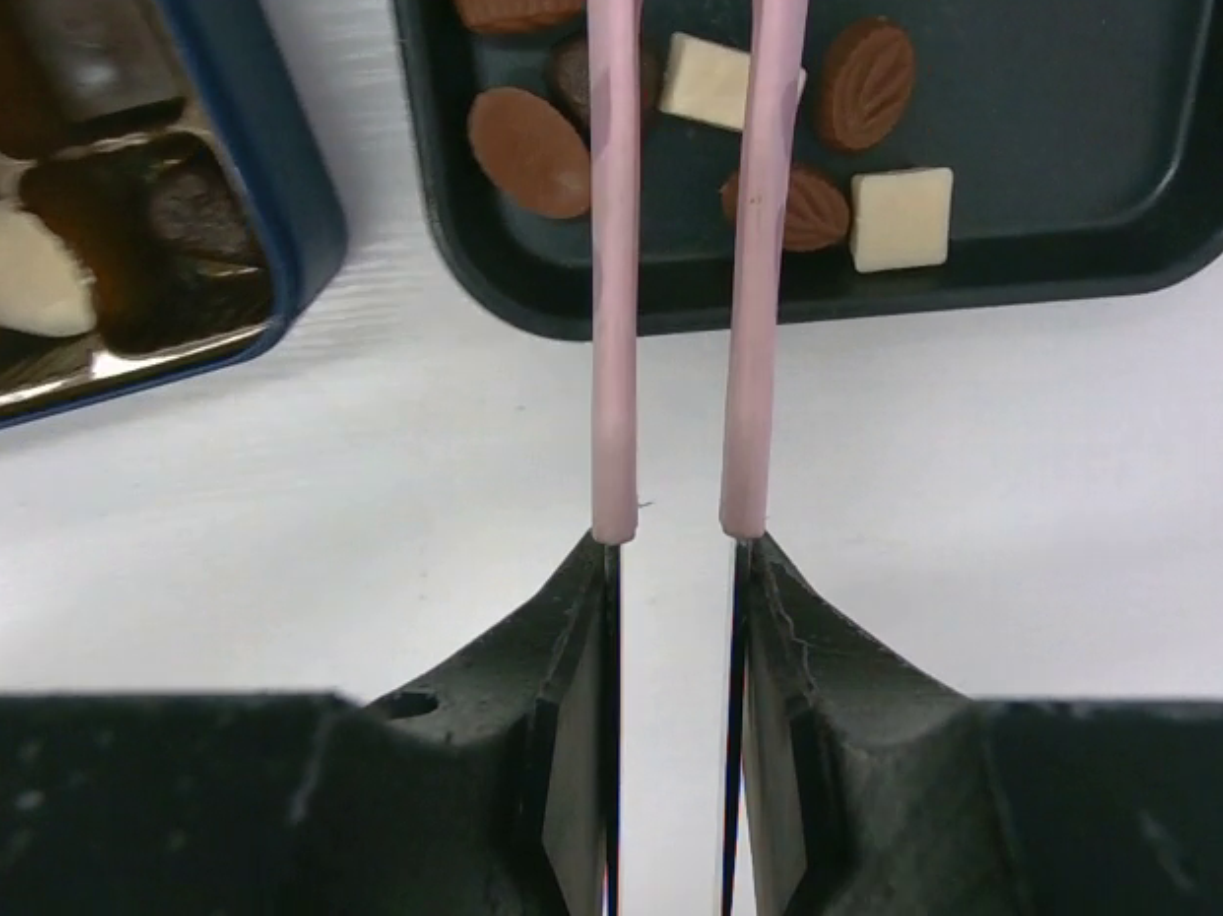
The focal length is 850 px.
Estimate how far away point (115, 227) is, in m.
0.203
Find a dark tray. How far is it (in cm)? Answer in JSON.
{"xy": [1105, 79], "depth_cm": 25.0}
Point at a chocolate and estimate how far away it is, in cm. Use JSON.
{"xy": [867, 77], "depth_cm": 22.3}
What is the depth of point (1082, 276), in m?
0.252
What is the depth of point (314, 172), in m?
0.212
